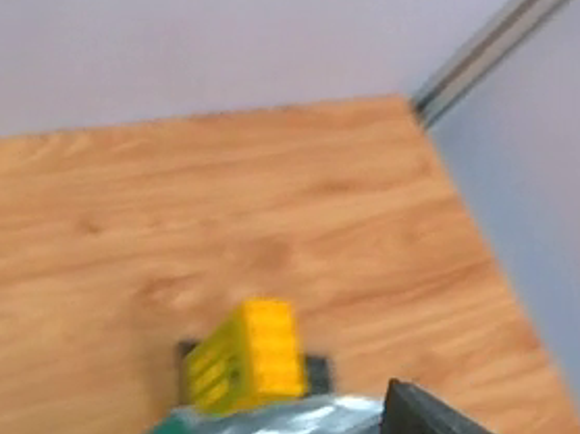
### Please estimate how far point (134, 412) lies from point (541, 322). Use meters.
0.469 m.

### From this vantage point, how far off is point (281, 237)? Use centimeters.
76.6 cm.

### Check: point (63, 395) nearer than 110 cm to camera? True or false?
True.

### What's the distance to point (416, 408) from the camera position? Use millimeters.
132 mm.

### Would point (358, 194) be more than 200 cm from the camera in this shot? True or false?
False.

